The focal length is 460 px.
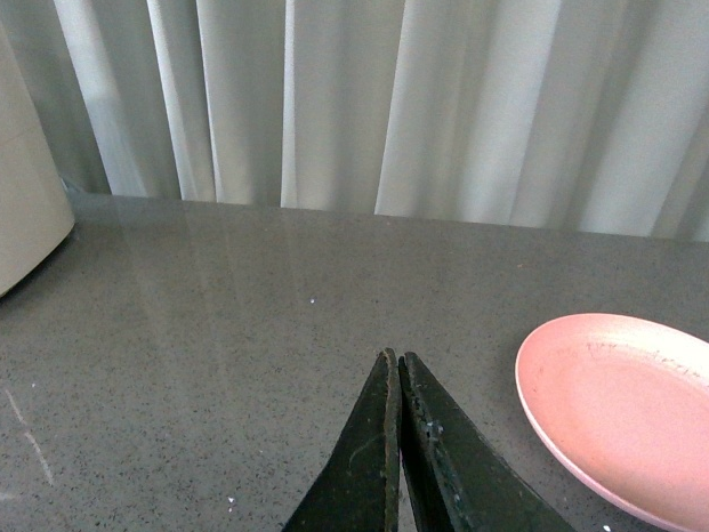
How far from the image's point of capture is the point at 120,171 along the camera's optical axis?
0.761m

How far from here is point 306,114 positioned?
0.640 m

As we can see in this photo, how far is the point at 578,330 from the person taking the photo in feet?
1.515

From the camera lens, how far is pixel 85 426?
37.4cm

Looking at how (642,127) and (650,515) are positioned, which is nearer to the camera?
(650,515)

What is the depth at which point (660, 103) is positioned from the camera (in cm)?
57.9

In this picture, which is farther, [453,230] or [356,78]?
[453,230]

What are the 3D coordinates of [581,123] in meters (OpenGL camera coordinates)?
(0.308, 0.192, -0.615)

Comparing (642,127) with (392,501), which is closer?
(392,501)

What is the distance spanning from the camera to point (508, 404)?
0.396 m

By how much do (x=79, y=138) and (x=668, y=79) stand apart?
2.870ft

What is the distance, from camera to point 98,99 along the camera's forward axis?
680 millimetres

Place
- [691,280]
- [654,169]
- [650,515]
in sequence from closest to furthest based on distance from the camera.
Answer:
1. [650,515]
2. [691,280]
3. [654,169]

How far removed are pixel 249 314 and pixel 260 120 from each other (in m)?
0.326

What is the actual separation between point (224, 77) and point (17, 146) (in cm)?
26.5

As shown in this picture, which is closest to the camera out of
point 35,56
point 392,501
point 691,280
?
point 392,501

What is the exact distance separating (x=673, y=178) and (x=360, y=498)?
2.386ft

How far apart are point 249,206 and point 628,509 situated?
0.647 metres

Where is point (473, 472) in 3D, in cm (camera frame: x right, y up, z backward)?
(1.7, -2.9, -6.4)

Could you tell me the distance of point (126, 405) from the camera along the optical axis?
394mm

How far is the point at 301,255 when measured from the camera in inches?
24.59

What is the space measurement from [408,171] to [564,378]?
1.221 feet

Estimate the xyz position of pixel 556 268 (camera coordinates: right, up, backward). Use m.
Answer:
(0.266, -0.004, -0.598)
